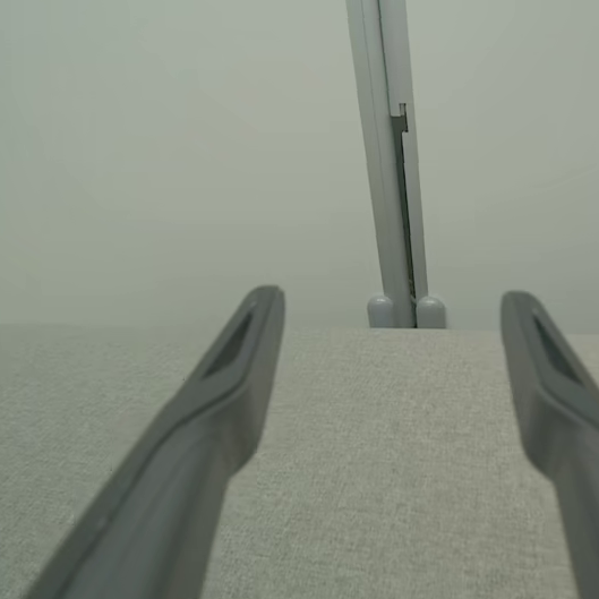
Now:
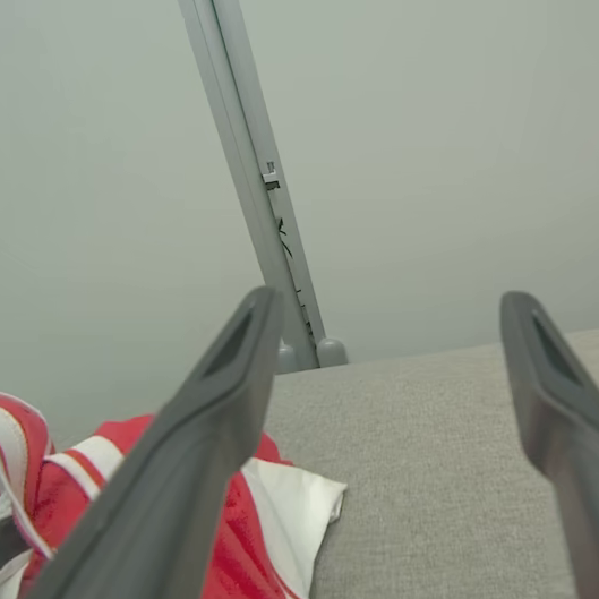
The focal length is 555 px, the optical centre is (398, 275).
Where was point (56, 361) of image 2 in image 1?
[159, 275]
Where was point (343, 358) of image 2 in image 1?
[442, 319]
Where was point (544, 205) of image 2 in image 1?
out of view
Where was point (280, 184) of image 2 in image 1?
[409, 127]
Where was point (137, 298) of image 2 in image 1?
[246, 224]
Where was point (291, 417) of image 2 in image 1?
[416, 377]
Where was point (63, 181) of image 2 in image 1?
[191, 96]
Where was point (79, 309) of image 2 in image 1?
[188, 227]
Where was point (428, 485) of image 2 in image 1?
hidden
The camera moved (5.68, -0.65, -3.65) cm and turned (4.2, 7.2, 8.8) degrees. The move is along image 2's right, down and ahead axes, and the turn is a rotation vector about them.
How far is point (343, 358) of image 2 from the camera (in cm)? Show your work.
In image 1: (442, 319)
Lens distortion: small
Corrected for the turn = (442, 319) rotated by (-4.2, -7.2, -8.8) degrees = (382, 358)
Shift in x = 382 - 343 = 39 px
Pixels from centre = 382 - 398 = -16 px
Depth = (focal length · move right - pixels from centre · move ahead) / shift = (555 · 5.68 - (-16) · (-3.65)) / 39 = (3152.4 - 58.4) / 39 = 3094 / 39 = 79.3 cm
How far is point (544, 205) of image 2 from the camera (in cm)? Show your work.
In image 1: out of view, so can't triangulate
Depth ≈ 70.9 cm
